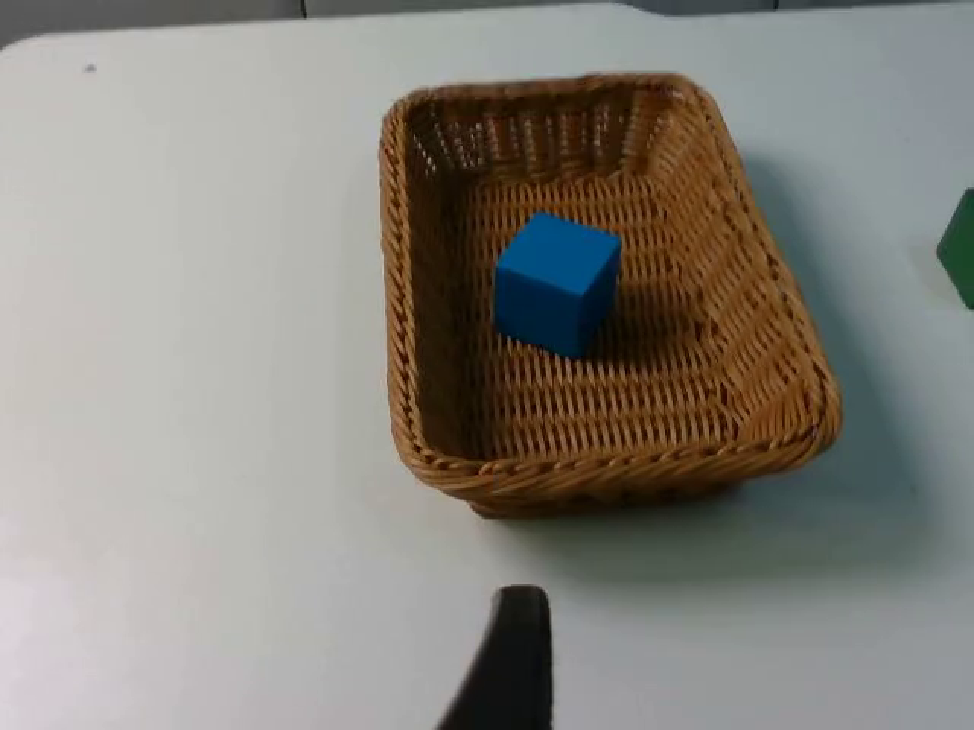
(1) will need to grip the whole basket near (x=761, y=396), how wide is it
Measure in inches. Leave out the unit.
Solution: 8
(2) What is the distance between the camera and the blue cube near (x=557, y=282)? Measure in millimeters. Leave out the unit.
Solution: 472
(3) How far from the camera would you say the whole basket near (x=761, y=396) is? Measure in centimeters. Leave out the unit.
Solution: 46
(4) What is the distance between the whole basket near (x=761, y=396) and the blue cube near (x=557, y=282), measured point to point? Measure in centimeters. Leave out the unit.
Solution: 12
